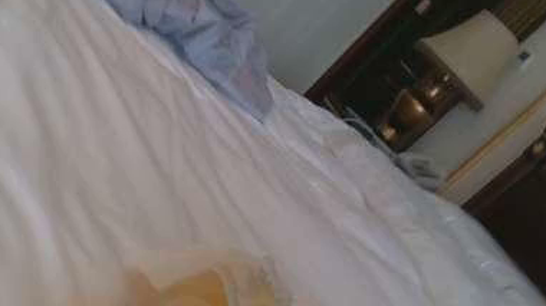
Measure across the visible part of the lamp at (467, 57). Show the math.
Actual size ~ 32.2 cm
Edge pixels: (448, 76), (503, 25)
Apparent size = sqrt((503 - 448)**2 + (76 - 25)**2) = 75 px
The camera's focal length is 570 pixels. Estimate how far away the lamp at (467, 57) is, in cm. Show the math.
Distance = focal length * actual size / apparent size = 570 * 32.2 / 75 = 244.7 cm
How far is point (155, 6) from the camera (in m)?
0.92
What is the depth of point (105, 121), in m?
0.55
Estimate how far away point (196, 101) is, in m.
0.86
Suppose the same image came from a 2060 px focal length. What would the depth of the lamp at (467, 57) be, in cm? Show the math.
Distance = focal length * actual size / apparent size = 2060 * 32.2 / 75 = 884.4 cm
